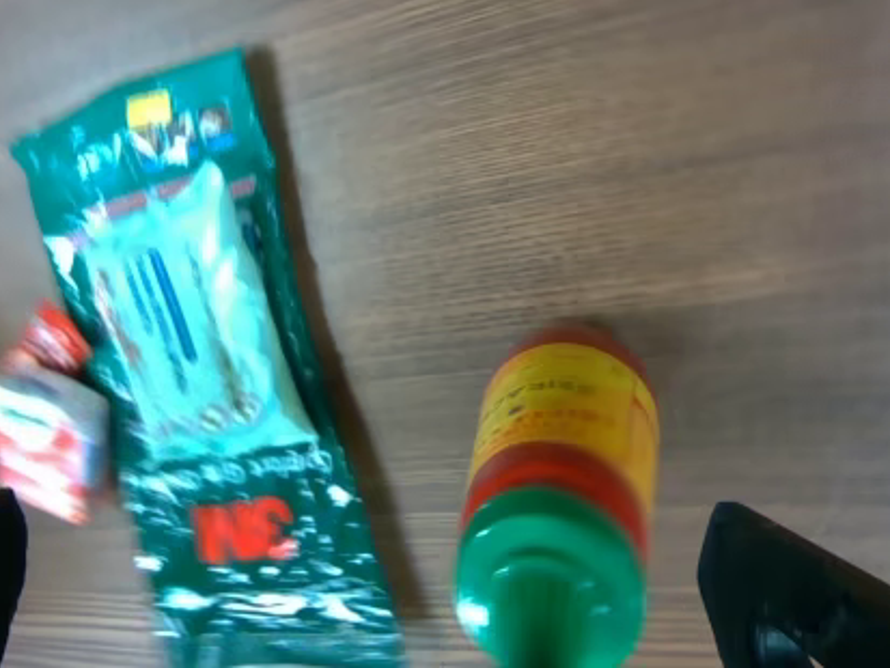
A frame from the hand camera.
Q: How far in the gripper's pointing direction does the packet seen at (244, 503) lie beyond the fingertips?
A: About 19 centimetres along the axis.
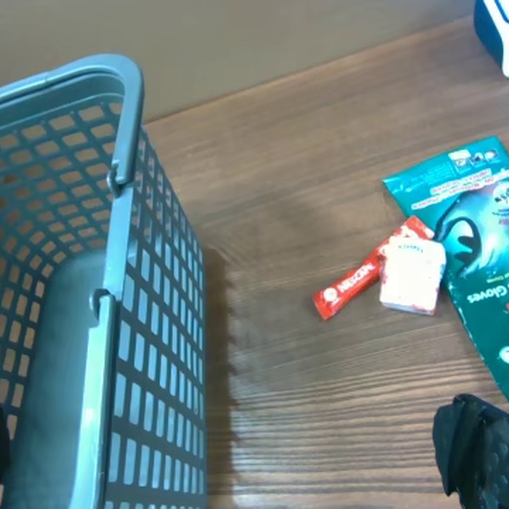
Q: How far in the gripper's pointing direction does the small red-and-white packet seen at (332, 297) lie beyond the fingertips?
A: About 37 centimetres along the axis.
